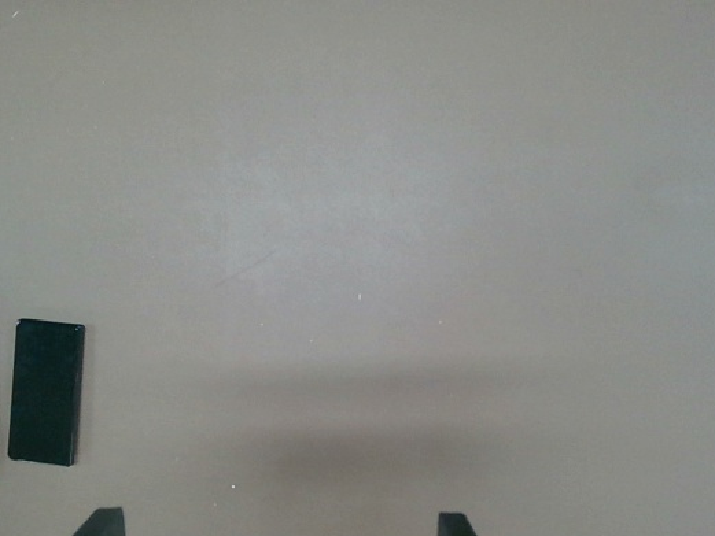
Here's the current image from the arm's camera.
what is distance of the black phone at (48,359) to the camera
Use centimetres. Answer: 56.7 centimetres
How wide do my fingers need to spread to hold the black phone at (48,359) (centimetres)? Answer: 7.3 centimetres
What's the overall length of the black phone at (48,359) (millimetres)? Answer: 153 millimetres
